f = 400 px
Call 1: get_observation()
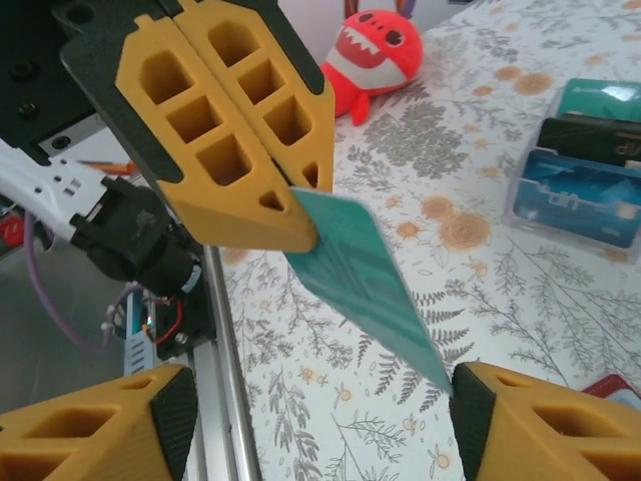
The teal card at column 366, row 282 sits 26 millimetres from the gripper's fingertips.
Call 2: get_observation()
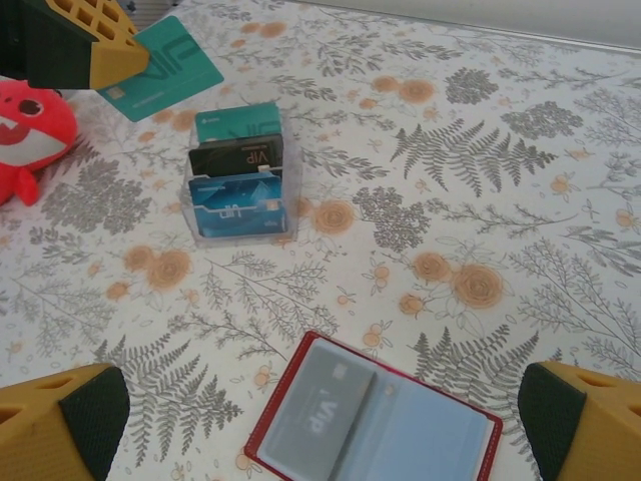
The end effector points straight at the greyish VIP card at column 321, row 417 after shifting 1 millimetre to the left and 174 millimetres down.
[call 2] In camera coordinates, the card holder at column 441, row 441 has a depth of 269 millimetres.
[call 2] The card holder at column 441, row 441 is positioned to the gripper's right.
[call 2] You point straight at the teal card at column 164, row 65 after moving 107 millimetres to the left and 60 millimetres up.
